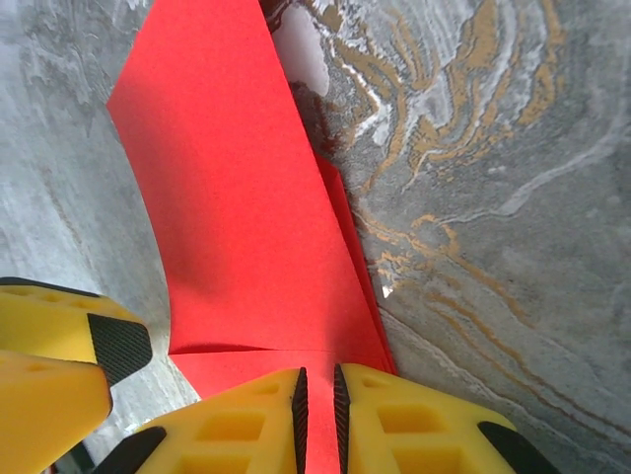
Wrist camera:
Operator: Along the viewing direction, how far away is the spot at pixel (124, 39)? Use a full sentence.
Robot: The spot at pixel (124, 39) sits 0.136 metres from the camera.
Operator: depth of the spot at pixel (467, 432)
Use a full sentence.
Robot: Relative to the camera, the spot at pixel (467, 432) sits at a depth of 0.060 metres.
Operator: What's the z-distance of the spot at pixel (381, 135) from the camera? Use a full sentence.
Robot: The spot at pixel (381, 135) has a depth from the camera of 0.076 metres.
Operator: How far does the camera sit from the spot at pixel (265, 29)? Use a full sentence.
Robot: Looking through the camera, the spot at pixel (265, 29) is about 0.084 metres away.
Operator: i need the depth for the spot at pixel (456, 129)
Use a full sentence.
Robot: Looking through the camera, the spot at pixel (456, 129) is about 0.066 metres away.
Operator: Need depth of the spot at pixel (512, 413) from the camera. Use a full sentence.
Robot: The scene depth at the spot at pixel (512, 413) is 0.069 metres.
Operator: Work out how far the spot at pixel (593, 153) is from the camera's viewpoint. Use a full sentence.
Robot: The z-distance from the camera to the spot at pixel (593, 153) is 0.054 metres.
